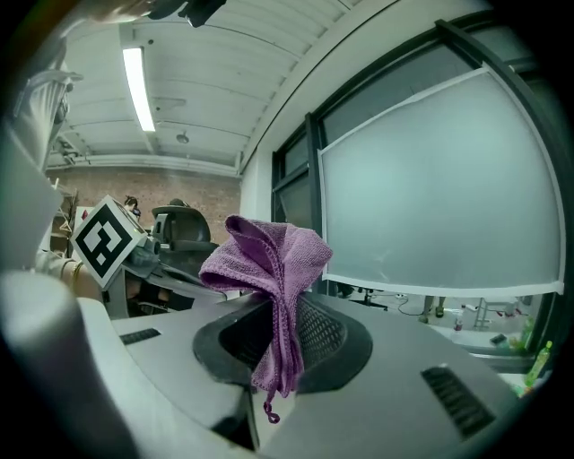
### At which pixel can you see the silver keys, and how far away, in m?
This photo doesn't show any silver keys.

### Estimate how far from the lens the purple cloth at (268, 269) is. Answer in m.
0.099 metres.

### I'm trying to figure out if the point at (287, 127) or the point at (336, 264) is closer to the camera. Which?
The point at (336, 264).

